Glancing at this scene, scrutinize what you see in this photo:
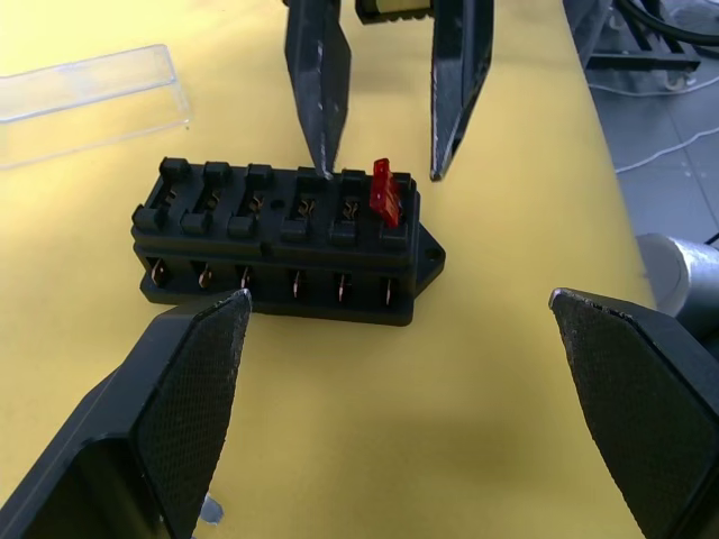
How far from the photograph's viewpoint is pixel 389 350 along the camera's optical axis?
0.484 feet

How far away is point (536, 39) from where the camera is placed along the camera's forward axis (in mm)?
256

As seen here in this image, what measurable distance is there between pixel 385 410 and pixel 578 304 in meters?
0.067

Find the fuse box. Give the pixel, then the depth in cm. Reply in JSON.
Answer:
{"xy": [285, 240], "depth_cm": 13.7}

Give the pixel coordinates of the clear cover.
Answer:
[90, 101]

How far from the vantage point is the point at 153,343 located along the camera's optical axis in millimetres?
69

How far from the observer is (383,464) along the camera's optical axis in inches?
4.91

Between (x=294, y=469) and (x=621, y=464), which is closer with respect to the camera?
(x=621, y=464)

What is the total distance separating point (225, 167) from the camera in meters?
0.151

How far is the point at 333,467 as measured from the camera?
0.410 feet

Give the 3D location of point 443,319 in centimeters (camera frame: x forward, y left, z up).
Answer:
(15.3, -3.0, -2.0)

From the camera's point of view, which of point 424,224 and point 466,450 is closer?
point 466,450

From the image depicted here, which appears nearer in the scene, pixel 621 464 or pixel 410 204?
pixel 621 464

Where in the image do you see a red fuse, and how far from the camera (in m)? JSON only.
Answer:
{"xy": [384, 190], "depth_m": 0.137}

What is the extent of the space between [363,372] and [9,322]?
131mm

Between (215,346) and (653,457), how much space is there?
7.5cm

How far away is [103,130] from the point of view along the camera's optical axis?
0.706ft

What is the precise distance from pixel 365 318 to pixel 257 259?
0.041m

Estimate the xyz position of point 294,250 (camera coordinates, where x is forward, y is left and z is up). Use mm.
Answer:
(137, 20, 3)

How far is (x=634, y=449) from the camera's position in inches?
2.83
